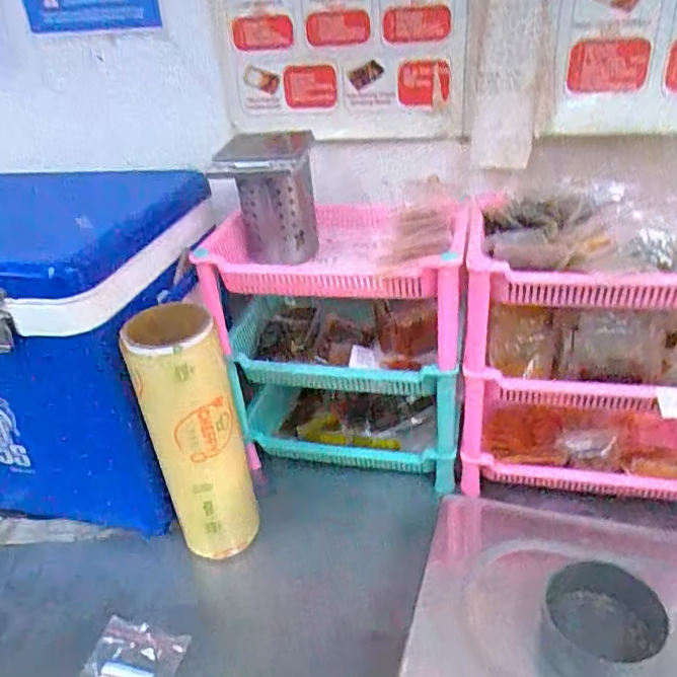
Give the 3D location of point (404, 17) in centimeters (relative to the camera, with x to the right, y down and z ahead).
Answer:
(8.2, -39.4, 69.8)

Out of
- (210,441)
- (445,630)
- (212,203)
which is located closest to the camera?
(445,630)

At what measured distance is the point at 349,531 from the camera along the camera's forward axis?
71.8cm

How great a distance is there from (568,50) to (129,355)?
58.9 cm

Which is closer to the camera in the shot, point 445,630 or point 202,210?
point 445,630

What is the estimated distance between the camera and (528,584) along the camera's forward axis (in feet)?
1.69

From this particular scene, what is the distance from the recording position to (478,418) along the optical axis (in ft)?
2.20

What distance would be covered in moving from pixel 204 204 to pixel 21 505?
1.509ft

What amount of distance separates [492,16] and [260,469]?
0.63 m

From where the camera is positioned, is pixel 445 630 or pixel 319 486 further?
pixel 319 486

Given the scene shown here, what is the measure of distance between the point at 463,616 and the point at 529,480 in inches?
9.84

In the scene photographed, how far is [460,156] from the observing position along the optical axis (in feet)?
2.41

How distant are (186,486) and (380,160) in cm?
48.5

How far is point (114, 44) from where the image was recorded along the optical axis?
680mm

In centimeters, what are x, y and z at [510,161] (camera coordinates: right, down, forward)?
(21.3, -21.9, 70.4)

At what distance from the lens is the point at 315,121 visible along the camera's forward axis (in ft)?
2.54

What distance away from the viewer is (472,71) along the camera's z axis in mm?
688

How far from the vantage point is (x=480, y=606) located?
510 millimetres

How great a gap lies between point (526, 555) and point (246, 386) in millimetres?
383

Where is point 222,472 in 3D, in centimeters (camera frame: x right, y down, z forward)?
(-12.8, 14.8, 62.7)

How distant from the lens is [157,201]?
736 millimetres

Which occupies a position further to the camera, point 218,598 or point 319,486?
point 319,486

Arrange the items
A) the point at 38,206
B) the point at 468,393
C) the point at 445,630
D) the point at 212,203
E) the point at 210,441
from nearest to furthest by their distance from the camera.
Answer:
the point at 445,630 → the point at 210,441 → the point at 468,393 → the point at 212,203 → the point at 38,206
